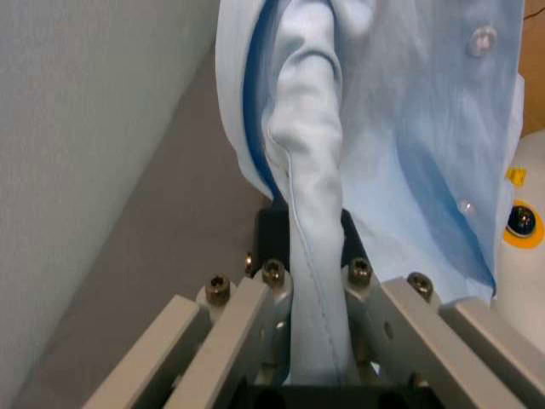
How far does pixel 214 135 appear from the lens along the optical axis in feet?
1.89

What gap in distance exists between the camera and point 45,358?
1.435 feet

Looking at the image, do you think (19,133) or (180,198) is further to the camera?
(180,198)

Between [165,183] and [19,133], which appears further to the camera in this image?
[165,183]

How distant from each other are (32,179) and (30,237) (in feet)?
0.21

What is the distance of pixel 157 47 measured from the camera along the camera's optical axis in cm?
56.2

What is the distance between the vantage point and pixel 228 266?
1.495ft

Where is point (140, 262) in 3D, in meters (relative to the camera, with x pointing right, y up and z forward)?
(-0.227, -0.073, 0.486)

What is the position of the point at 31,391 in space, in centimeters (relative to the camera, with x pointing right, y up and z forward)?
(-36.1, -21.0, 41.8)

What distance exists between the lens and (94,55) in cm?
45.9

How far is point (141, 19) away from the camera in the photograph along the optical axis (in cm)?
52.2

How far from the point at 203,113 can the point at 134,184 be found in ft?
0.60

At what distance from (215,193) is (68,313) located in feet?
0.95

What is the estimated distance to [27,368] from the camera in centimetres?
42.8

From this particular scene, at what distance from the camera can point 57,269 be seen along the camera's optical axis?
0.45m

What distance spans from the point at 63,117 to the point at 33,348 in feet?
0.91

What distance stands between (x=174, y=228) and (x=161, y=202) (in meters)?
0.06

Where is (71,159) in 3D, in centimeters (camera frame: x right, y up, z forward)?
(-32.3, 5.7, 45.0)

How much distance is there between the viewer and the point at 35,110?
0.40 metres

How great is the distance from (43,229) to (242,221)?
1.008 ft
